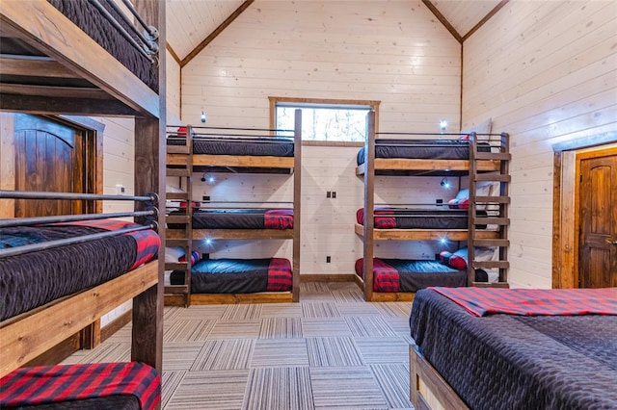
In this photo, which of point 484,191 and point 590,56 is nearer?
point 590,56

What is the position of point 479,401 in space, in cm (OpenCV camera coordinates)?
(64, 74, 115)

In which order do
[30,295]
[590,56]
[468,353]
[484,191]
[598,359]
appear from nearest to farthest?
[30,295] < [598,359] < [468,353] < [590,56] < [484,191]

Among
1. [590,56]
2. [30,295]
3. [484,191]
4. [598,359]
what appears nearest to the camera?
[30,295]

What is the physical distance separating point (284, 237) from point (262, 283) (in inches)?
24.7

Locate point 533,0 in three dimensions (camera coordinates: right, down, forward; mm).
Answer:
(2506, -2281, 3389)

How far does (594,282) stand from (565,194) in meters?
0.97

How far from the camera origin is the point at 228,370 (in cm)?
226

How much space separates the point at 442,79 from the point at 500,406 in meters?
4.89

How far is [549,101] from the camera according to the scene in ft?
10.3

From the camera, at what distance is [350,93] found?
15.6ft

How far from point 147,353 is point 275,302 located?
2266 mm

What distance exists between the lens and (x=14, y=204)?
76.1 inches

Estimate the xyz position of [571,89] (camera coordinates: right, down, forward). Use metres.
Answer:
(2.49, -1.09, 2.89)

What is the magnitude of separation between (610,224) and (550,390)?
300 cm

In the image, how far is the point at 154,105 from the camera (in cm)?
138

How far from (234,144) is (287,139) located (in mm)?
774

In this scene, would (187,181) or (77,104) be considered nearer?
(77,104)

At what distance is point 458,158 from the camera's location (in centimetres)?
376

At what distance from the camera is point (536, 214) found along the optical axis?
11.0 feet

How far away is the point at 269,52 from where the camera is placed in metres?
4.62

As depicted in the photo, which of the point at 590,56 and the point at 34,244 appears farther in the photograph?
the point at 590,56

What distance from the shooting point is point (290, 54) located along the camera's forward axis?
4.64 metres
